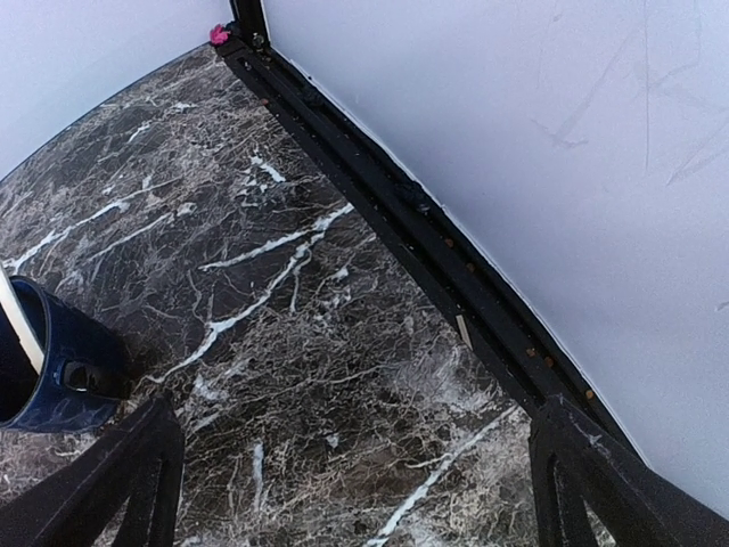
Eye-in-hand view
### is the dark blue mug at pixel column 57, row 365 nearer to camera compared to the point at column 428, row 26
Yes.

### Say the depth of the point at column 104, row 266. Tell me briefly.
The distance between the lens and the point at column 104, row 266 is 267 mm.

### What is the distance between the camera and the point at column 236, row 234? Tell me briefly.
From the viewpoint of this photo, the point at column 236, row 234 is 272 mm away.

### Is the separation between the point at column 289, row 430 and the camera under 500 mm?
Yes.

